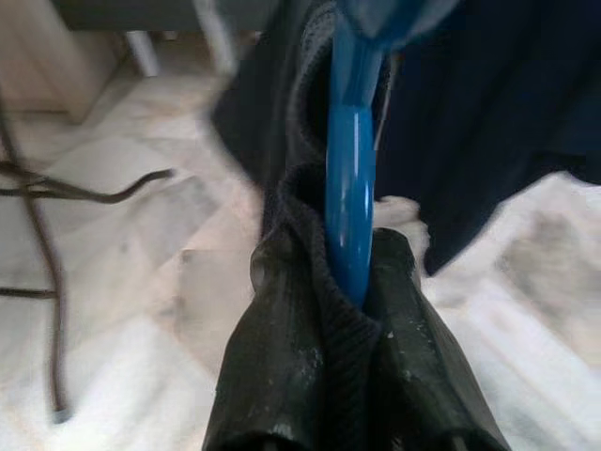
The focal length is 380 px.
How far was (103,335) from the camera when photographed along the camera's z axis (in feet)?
2.531

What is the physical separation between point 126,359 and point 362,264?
80.4 centimetres

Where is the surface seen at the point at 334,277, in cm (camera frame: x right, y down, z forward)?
(0.6, 0.9, 6.9)

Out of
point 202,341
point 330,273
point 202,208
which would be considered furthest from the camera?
point 202,208

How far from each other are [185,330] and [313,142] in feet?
2.483

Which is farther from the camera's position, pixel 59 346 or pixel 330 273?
pixel 59 346

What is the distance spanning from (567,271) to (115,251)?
3.354ft

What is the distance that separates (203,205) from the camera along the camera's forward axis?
0.928 meters

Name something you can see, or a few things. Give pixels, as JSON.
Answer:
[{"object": "blue hanger", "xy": [350, 198]}]

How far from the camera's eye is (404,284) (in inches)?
2.63

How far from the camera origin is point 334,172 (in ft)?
0.226

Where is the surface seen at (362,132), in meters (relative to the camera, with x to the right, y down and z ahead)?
(0.011, -0.017, 0.068)

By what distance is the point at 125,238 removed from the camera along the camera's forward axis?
888 mm

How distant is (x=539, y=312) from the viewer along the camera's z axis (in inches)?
30.51

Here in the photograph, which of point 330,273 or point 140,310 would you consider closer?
point 330,273

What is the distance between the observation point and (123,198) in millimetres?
803

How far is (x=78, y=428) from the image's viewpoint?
0.686 m

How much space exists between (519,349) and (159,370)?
0.705m
